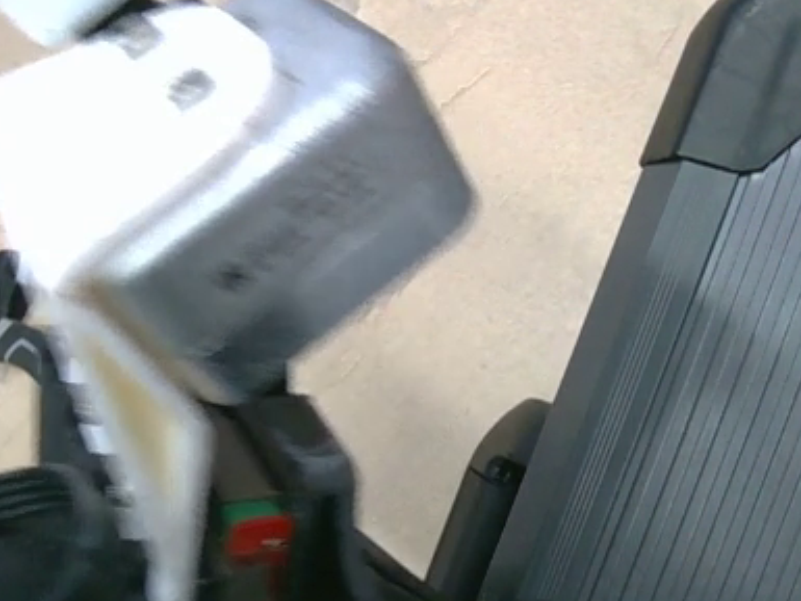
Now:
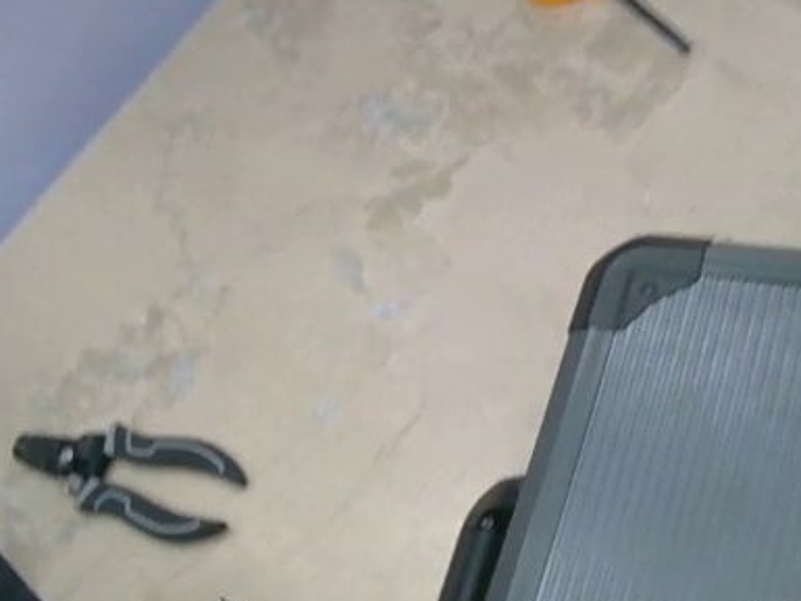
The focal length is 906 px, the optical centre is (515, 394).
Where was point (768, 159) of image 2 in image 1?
out of view
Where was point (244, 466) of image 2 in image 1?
hidden
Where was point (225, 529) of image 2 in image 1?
hidden
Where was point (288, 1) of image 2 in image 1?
out of view
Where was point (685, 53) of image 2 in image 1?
out of view
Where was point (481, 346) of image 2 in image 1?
[527, 145]
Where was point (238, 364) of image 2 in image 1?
hidden
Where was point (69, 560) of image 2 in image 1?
out of view
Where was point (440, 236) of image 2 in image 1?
out of view
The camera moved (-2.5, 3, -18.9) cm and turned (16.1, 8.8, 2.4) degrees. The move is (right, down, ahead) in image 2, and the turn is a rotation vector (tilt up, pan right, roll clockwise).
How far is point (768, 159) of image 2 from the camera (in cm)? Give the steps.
Same point in image 1: out of view, so can't triangulate
Depth ≈ 47.8 cm
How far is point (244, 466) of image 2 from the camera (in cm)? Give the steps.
Same point in image 1: hidden, so can't triangulate
Depth ≈ 50.7 cm
